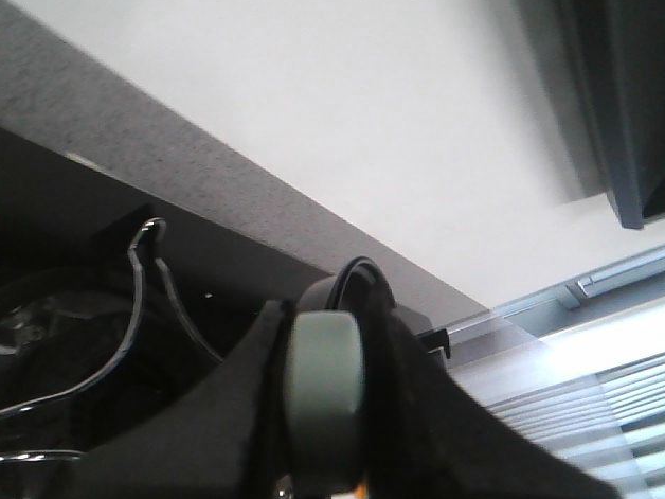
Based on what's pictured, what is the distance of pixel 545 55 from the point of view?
1.552 ft

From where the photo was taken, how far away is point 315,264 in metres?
0.574

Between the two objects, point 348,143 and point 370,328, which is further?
point 348,143

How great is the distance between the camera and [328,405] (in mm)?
89

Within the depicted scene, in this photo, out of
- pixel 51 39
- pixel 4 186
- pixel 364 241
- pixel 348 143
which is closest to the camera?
pixel 4 186

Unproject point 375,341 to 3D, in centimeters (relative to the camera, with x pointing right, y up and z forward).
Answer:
(0.9, -1.8, 10.4)

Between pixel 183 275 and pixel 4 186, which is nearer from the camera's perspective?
pixel 4 186

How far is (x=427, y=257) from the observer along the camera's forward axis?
869 millimetres

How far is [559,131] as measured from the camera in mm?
597

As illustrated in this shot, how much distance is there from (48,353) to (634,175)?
0.586 meters

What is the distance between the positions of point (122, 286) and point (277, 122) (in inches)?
9.33

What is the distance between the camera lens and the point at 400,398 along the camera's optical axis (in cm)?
8.1

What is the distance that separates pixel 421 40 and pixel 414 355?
1.281ft

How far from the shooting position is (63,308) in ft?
0.918

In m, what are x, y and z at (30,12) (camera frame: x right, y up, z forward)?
(-0.205, 0.161, 0.348)

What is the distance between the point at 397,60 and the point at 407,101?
0.057 meters

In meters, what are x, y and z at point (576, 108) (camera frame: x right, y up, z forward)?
(0.265, 0.153, 0.561)

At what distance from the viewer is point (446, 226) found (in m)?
0.772

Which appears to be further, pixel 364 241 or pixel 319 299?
pixel 364 241

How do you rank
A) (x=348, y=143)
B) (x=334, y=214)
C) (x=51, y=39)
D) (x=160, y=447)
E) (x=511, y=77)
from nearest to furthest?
(x=160, y=447)
(x=51, y=39)
(x=511, y=77)
(x=348, y=143)
(x=334, y=214)

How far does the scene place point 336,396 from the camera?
0.294 feet

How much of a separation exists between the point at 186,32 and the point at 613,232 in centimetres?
83.1

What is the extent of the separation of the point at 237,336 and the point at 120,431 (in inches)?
5.44
